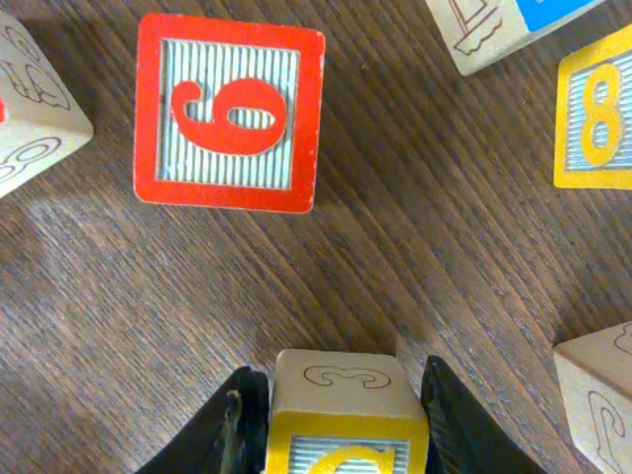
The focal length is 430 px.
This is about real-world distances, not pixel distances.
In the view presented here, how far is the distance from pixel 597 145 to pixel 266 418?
3.45 inches

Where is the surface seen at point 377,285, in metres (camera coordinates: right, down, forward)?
(0.015, 0.012, 0.107)

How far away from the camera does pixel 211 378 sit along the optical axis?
0.108 metres

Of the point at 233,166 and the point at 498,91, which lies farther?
the point at 498,91

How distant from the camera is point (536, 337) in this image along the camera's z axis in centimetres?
11.0

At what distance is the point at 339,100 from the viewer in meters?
0.102

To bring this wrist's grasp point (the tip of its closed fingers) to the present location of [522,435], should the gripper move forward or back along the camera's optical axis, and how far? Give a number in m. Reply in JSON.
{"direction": "forward", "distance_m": 0.018}

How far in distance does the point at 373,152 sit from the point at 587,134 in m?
0.047

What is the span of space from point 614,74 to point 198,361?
111 mm

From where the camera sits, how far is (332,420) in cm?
7.6

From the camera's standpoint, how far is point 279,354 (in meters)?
0.105

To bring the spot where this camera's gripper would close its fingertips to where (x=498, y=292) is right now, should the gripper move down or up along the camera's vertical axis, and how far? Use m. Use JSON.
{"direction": "up", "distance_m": 0.019}

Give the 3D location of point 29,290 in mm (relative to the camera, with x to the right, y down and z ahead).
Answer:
(-69, 13, 104)

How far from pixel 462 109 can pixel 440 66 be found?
12mm

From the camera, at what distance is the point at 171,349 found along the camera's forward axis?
0.106 metres

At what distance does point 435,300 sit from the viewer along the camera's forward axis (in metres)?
0.108

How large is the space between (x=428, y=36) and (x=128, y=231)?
85 millimetres

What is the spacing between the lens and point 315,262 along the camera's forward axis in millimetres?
106

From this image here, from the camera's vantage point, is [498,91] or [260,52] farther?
[498,91]

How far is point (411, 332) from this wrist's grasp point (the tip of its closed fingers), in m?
0.028

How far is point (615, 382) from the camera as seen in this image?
88 mm

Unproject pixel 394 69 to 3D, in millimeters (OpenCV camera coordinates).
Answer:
(19, -40, 101)

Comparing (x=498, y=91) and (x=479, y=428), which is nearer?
(x=479, y=428)

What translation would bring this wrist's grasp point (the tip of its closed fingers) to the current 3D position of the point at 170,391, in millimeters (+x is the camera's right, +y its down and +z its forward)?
(-38, 5, 12)

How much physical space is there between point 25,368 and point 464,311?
0.361 feet
